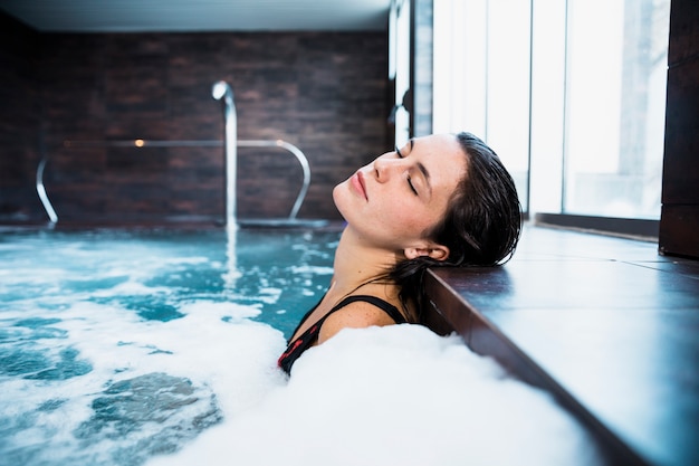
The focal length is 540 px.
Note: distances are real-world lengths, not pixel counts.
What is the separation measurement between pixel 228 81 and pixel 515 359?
8.14 metres

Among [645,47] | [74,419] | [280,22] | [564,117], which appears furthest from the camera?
[280,22]

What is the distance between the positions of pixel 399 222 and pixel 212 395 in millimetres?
576

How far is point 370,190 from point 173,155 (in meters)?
7.56

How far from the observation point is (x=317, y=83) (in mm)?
8172

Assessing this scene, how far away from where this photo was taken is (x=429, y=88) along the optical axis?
5098mm

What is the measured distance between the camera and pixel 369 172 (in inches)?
49.9

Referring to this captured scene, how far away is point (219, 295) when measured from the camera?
97.3 inches

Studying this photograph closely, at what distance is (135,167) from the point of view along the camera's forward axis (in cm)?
827

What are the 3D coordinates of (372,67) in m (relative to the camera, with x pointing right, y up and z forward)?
(0.35, 2.51, 8.17)

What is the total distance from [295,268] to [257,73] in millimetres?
5691

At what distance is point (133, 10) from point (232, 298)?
648 cm

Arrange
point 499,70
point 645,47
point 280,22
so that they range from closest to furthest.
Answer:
1. point 645,47
2. point 499,70
3. point 280,22

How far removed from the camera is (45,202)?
20.5 feet

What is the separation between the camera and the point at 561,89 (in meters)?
3.31

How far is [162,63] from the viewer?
8188 millimetres

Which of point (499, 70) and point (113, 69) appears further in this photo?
point (113, 69)

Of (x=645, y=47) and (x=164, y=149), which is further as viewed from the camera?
(x=164, y=149)

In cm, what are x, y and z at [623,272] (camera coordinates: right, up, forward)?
(63, -9, 124)

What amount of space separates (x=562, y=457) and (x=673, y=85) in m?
1.30

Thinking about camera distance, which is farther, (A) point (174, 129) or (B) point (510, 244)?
(A) point (174, 129)

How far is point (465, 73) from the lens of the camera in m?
4.85

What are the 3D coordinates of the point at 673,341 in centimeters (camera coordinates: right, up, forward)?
(39, -13, 64)
